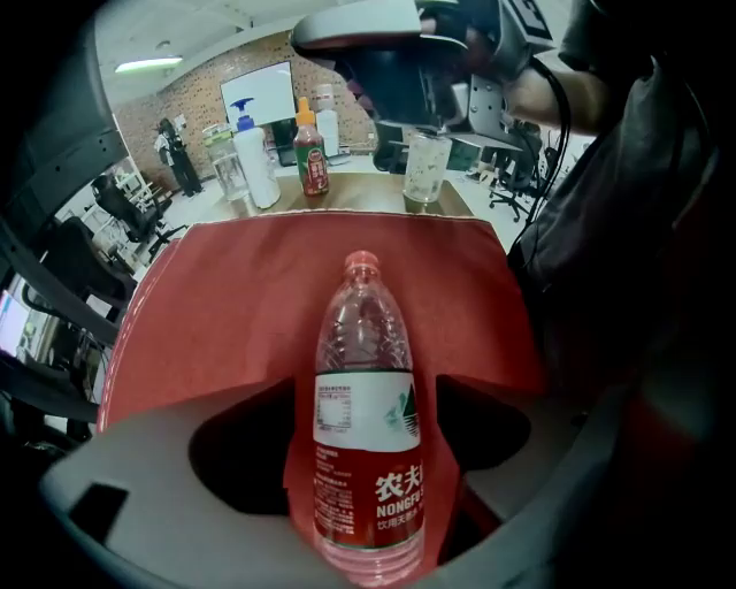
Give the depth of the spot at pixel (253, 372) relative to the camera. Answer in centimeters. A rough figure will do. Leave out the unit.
14

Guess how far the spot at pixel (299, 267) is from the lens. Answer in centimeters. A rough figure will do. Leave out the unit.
21

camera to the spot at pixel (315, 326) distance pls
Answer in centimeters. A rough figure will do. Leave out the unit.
17

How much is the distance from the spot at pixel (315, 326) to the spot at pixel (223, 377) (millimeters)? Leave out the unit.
109

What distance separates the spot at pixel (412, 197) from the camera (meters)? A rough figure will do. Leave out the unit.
0.31

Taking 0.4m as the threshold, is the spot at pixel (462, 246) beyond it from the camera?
no

